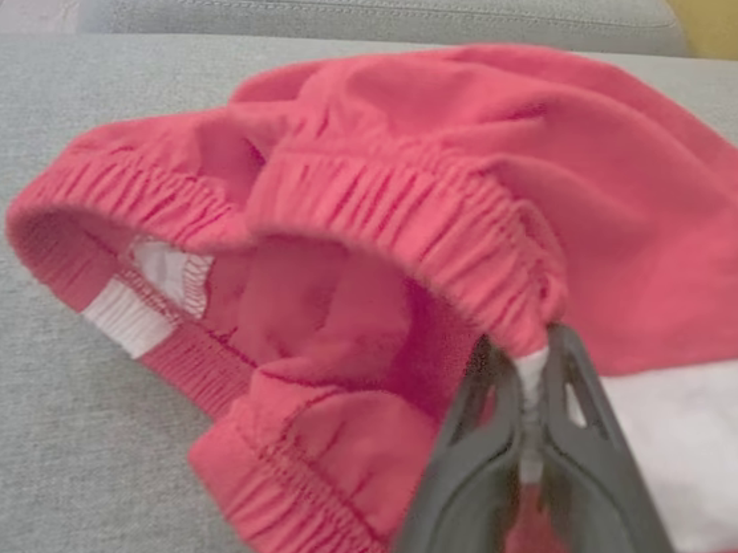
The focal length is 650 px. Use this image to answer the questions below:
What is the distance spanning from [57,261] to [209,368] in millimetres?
46

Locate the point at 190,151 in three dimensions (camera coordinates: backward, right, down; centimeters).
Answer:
(-16.9, -4.1, -3.0)

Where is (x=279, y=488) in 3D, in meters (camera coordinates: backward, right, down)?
(-0.132, -0.017, 0.041)

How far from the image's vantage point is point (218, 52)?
14.52 inches

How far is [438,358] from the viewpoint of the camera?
0.128 m

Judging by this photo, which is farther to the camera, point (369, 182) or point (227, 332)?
point (227, 332)

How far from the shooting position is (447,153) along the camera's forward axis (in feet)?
0.359

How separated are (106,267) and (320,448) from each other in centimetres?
9.2

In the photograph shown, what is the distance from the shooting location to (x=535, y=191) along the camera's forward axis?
4.28 inches

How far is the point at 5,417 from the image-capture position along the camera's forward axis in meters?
0.187

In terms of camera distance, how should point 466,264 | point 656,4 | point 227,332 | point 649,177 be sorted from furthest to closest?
1. point 656,4
2. point 227,332
3. point 649,177
4. point 466,264

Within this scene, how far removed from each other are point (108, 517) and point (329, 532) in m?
0.065

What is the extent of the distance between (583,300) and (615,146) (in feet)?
0.096

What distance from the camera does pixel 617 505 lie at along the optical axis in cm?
6.7

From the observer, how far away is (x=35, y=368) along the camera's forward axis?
0.650 feet

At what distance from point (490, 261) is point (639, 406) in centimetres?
4.3

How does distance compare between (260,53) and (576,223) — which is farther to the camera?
(260,53)

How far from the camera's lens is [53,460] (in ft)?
0.584

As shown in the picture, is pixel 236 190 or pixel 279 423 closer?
pixel 279 423

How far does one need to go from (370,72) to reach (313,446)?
73mm

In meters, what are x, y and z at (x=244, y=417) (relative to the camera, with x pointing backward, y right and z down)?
(-0.137, -0.024, 0.028)

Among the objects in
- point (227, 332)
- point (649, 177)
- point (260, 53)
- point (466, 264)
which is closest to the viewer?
point (466, 264)

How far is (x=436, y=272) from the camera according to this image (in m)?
0.095
